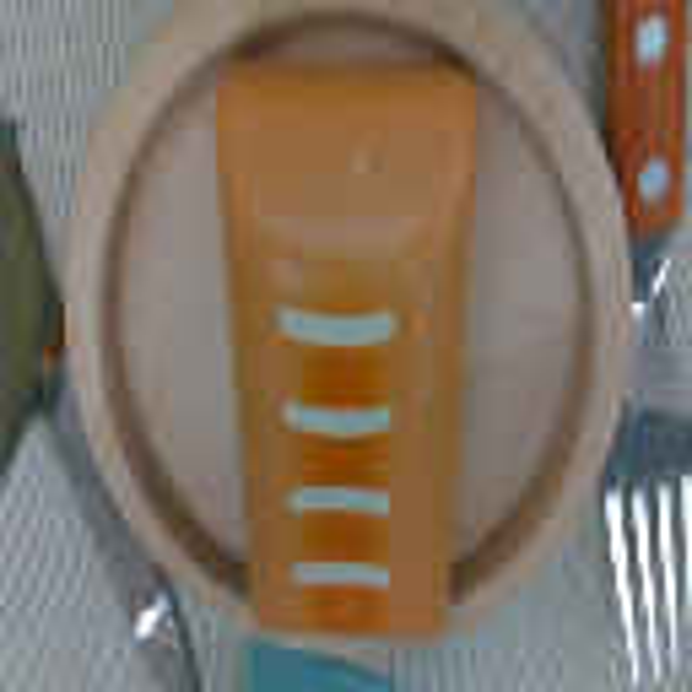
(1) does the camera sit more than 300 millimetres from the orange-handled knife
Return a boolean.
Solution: false
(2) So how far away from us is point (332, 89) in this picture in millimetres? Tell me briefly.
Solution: Its depth is about 126 millimetres.
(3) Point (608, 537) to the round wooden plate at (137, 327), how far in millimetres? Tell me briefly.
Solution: ~145 millimetres
